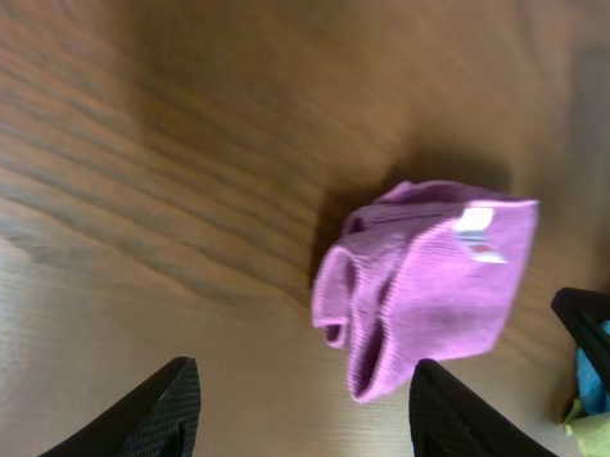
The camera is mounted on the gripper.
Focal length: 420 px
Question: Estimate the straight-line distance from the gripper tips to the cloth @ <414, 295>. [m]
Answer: Approximately 0.158 m

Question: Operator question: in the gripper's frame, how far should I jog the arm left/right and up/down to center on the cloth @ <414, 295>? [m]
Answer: Right by 0.065 m, then down by 0.066 m

